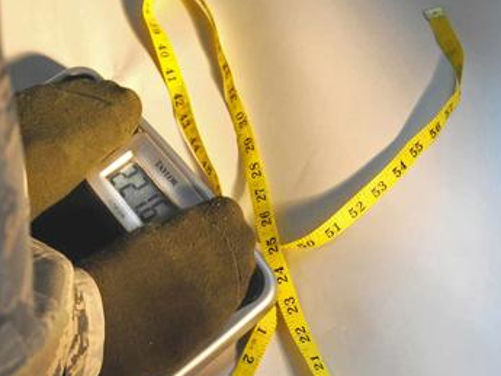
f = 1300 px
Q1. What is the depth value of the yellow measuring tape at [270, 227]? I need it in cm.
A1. 117.5 centimetres

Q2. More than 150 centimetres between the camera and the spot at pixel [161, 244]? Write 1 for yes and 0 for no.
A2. 0

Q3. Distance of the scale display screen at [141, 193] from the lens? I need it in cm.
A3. 113.1 centimetres

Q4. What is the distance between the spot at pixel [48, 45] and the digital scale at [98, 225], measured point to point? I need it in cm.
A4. 22.0 centimetres

